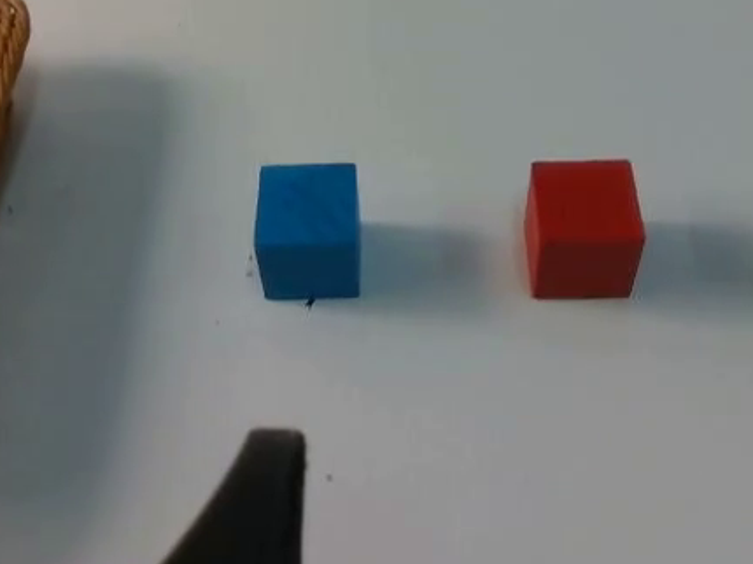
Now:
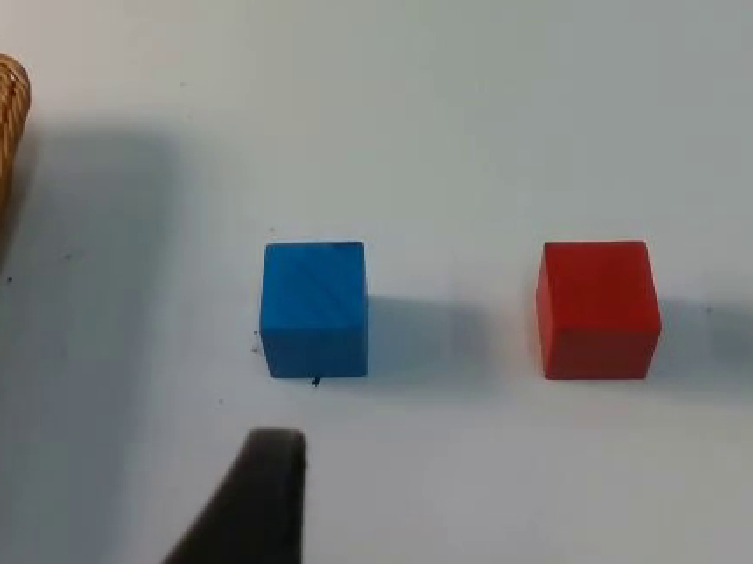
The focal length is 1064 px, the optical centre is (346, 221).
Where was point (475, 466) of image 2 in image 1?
[464, 379]
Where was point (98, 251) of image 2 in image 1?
[96, 182]
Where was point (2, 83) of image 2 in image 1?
[3, 15]
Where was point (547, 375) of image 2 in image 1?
[534, 295]
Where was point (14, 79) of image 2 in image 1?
[15, 12]
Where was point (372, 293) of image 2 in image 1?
[364, 219]
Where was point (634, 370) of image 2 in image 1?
[619, 288]
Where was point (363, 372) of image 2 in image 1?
[356, 293]
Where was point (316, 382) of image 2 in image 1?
[310, 303]
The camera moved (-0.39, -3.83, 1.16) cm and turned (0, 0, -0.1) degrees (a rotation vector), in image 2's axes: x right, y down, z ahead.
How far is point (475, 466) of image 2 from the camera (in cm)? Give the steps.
Match in image 1: (464, 379)
Lens distortion: small
Without the rotation = (464, 379) rotated by (0, 0, 0.1) degrees = (464, 379)
Parallax in y = 379 - 466 = -87 px
Pixels from centre = 379 - 221 = 158 px
Depth = (focal length · move down - pixels from centre · move ahead) / parallax = (1064 · (-3.83) - 158 · 1.16) / (-87) = (-4075.12 - 183.28) / (-87) = -4258.4 / (-87) = 48.9 cm
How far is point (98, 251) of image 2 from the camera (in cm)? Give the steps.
Match in image 1: (96, 182)
Lens distortion: small
Without the rotation = (96, 182) rotated by (0, 0, 0.1) degrees = (96, 182)
Parallax in y = 182 - 251 = -69 px
Pixels from centre = 182 - 221 = -39 px
Depth = (focal length · move down - pixels from centre · move ahead) / parallax = (1064 · (-3.83) - (-39) · 1.16) / (-69) = (-4075.12 - (-45.24)) / (-69) = -4029.88 / (-69) = 58.4 cm
